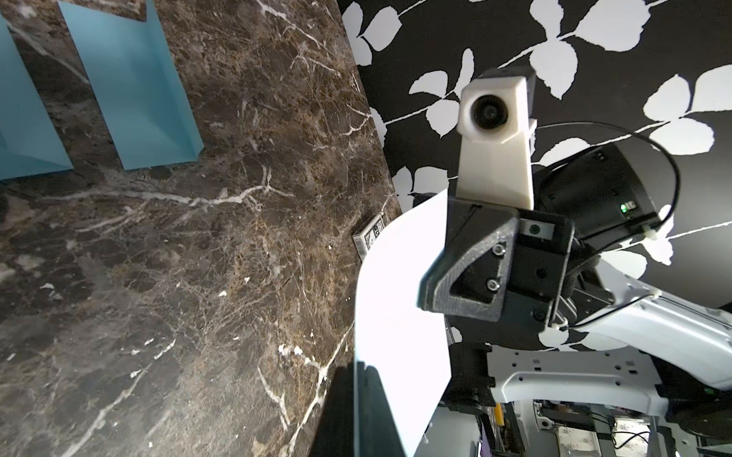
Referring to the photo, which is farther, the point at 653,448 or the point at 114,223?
the point at 653,448

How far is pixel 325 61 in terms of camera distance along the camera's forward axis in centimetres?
52.3

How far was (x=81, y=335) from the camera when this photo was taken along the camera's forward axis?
0.180 m

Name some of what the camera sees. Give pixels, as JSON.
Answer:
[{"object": "curved sheet", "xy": [396, 321]}]

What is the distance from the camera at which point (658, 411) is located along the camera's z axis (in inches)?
13.58

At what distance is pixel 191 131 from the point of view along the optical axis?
0.823 feet

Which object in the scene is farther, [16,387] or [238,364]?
[238,364]

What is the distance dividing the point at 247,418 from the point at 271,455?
0.045 m

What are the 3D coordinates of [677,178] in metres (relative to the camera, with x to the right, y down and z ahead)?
(0.577, -0.089, 0.550)

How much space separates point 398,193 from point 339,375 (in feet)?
2.368

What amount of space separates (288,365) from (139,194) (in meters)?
0.209

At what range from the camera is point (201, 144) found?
237 mm

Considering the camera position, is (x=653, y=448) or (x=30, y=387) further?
(x=653, y=448)

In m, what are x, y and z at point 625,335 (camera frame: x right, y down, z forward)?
(0.240, 0.092, 0.281)

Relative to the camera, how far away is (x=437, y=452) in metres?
0.596

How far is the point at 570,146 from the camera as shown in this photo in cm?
60.7

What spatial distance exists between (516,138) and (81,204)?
276 millimetres

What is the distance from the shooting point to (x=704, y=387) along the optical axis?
0.330 metres
